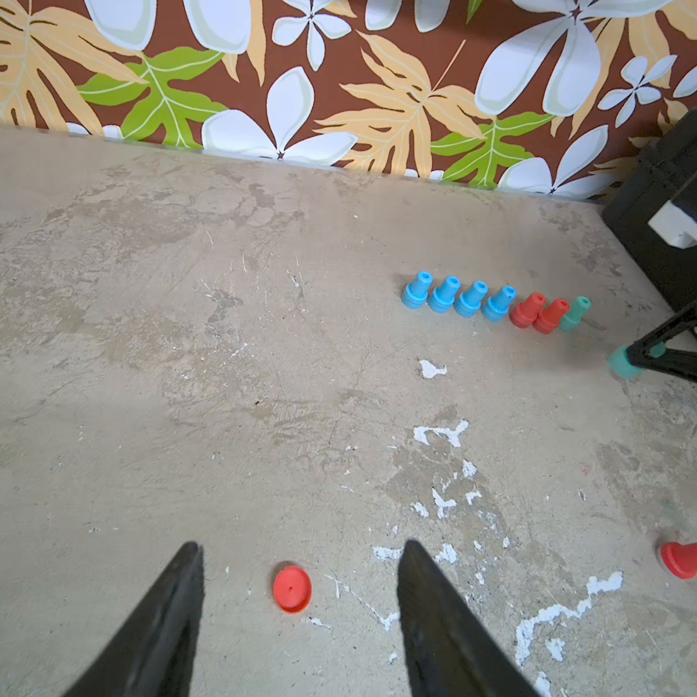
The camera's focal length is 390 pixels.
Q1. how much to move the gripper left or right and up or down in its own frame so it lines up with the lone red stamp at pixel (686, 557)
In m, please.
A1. 0.316 m to the right and 0.206 m down.

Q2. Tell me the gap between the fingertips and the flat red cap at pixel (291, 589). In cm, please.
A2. Around 20.7 cm.

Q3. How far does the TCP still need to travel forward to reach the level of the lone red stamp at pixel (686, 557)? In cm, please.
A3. Around 15.0 cm.

